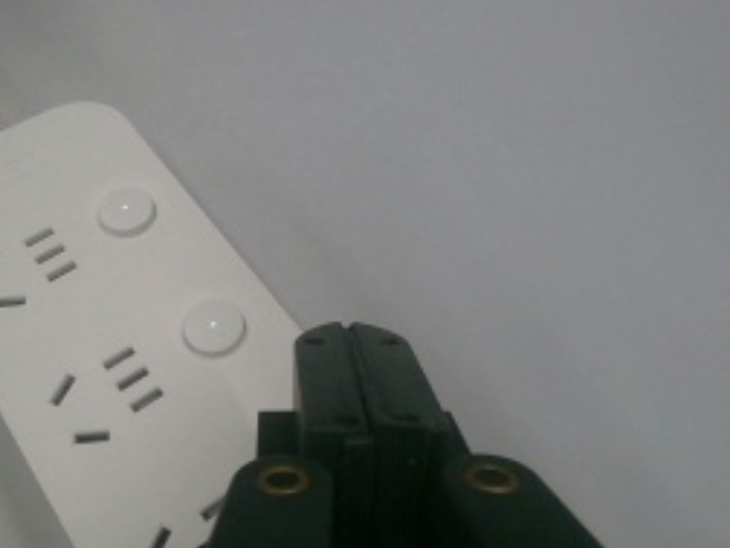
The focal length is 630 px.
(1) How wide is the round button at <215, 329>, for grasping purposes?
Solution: 14 mm
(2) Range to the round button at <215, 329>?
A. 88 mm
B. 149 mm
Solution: B
